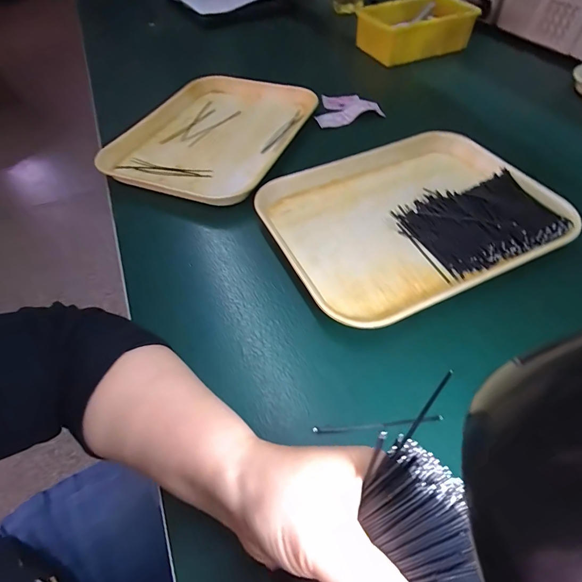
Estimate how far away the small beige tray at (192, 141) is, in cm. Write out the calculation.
Opposite edges: (95, 164), (317, 96)
Real span: about 33.8 cm
Span in pixels = sqrt((317 - 95)^2 + (164 - 96)^2) = 232 px
Focal length: about 350 px
Depth = focal length * real span / span in pixels = 350 * 33.8 / 232 = 51.0 cm
